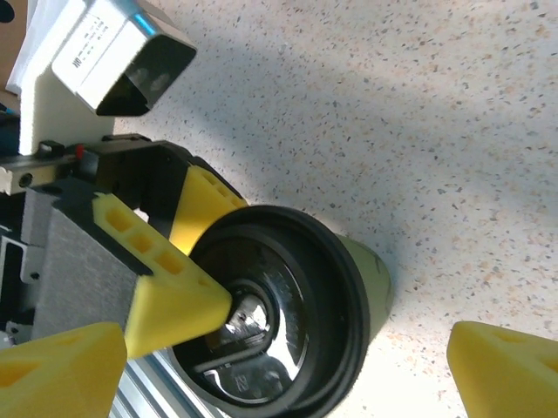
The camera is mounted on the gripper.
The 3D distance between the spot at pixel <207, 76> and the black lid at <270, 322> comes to 270 mm.
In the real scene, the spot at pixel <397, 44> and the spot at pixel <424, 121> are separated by 58 mm, point to point.
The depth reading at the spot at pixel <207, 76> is 320 mm.
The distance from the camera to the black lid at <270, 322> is 118 mm.
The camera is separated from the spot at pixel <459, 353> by 88 mm.
